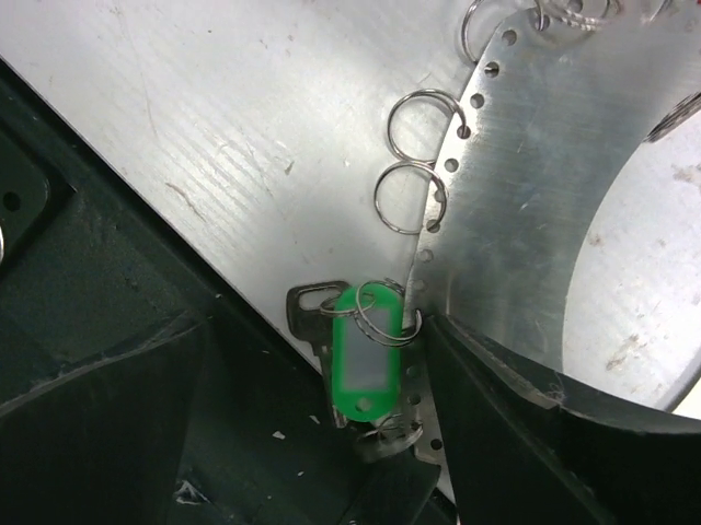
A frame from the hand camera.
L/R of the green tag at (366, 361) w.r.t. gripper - Right
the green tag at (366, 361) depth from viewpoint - 0.16 meters
